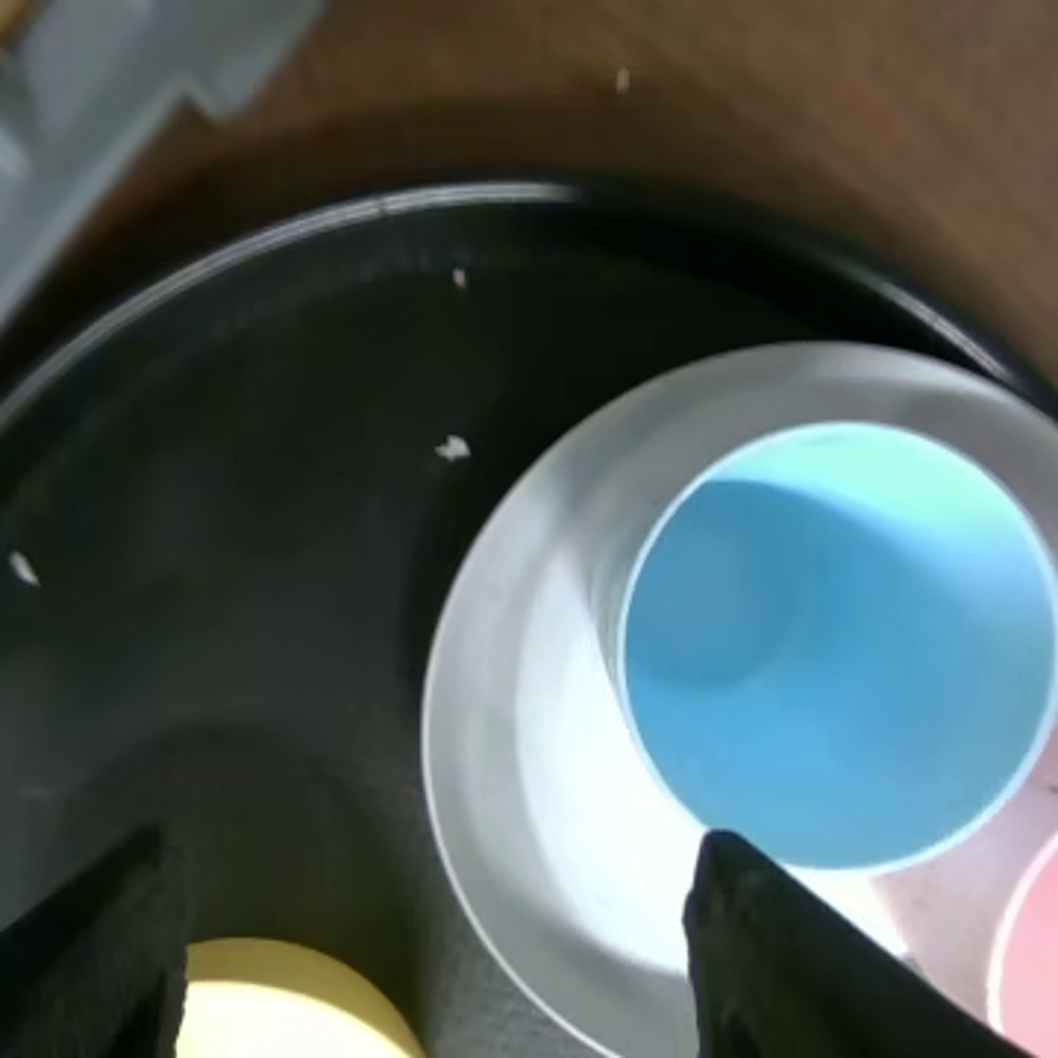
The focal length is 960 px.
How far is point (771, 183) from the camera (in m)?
0.25
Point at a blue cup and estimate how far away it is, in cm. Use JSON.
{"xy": [797, 533], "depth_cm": 23.9}
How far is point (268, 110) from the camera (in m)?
0.24
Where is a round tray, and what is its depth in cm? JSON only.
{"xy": [130, 648], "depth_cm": 24.8}
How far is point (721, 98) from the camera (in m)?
0.25
